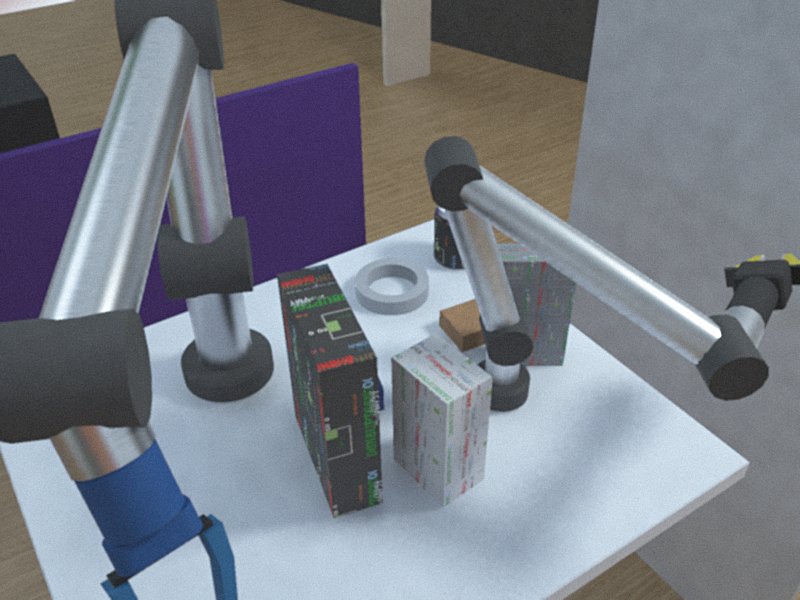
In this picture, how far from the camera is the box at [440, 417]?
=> 81.6 cm.
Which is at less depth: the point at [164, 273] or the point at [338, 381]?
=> The point at [338, 381].
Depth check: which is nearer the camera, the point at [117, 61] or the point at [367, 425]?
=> The point at [367, 425].
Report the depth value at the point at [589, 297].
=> 161.9 cm.
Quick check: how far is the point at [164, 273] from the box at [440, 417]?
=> 35.3 cm.
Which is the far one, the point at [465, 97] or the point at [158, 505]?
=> The point at [465, 97].
